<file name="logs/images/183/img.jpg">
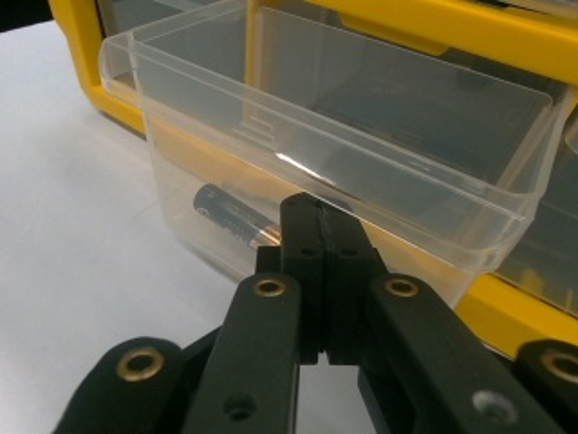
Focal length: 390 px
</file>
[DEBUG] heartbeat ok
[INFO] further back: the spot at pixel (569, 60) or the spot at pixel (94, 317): The spot at pixel (94, 317).
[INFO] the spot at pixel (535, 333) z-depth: 15.3cm.
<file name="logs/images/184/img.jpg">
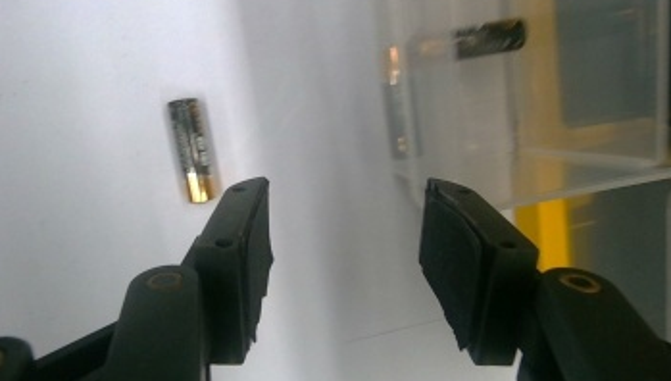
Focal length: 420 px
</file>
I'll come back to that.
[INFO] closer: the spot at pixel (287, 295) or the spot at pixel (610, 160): The spot at pixel (610, 160).
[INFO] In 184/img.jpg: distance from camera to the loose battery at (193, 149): 19.3cm.
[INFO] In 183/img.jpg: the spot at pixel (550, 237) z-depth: 14.1cm.
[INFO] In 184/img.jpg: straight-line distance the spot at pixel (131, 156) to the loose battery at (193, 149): 3.5cm.
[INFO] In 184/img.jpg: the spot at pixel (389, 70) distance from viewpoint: 21.9cm.
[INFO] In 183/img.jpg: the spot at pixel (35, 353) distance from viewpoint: 15.0cm.
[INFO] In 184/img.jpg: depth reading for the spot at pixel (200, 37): 19.9cm.
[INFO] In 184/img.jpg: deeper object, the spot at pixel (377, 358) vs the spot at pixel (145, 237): The spot at pixel (377, 358).
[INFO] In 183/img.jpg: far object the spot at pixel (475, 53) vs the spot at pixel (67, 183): The spot at pixel (67, 183).
